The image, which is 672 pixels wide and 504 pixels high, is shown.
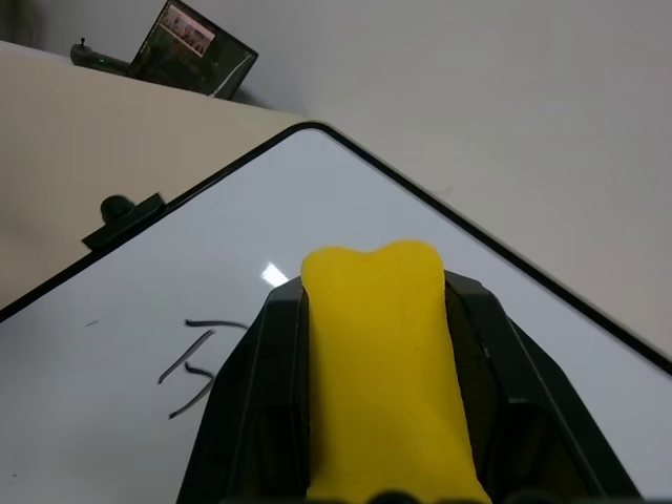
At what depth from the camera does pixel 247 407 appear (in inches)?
2.42

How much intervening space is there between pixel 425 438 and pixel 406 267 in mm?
37

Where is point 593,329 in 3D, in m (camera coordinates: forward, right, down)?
(0.118, 0.075, 0.022)

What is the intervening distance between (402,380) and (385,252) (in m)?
0.031

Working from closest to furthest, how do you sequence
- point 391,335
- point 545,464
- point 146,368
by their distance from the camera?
point 545,464, point 391,335, point 146,368

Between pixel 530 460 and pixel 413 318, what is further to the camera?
pixel 413 318

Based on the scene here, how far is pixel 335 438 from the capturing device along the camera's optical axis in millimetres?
77

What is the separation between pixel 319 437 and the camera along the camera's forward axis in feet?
0.255

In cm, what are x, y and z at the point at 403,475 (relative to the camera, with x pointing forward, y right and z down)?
(7.4, 1.3, 4.0)

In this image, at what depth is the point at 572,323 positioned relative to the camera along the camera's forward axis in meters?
0.117

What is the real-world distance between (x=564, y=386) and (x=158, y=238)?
12.6 cm

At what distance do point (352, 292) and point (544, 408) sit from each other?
0.044 m

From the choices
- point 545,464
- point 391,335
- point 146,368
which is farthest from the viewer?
point 146,368

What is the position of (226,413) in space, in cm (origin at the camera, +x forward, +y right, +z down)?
(6.2, -1.6, 2.4)

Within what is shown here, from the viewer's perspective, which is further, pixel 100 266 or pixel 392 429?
pixel 100 266

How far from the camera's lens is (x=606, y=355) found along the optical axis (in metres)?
0.112

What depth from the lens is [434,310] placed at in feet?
0.293

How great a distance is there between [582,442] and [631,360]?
7.3cm

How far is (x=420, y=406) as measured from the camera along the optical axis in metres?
0.079

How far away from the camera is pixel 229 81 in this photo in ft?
2.284

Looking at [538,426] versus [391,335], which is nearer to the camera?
[538,426]

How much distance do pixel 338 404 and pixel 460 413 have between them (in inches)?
0.91

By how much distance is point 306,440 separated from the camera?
68mm
